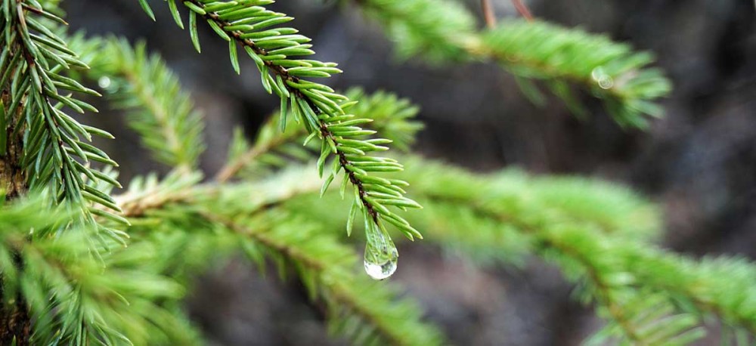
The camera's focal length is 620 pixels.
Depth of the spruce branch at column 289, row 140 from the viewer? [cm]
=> about 13.3 centimeters
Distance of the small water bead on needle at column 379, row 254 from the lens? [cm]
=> about 8.1 centimeters
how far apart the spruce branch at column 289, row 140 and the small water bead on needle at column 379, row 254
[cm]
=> about 5.8 centimeters
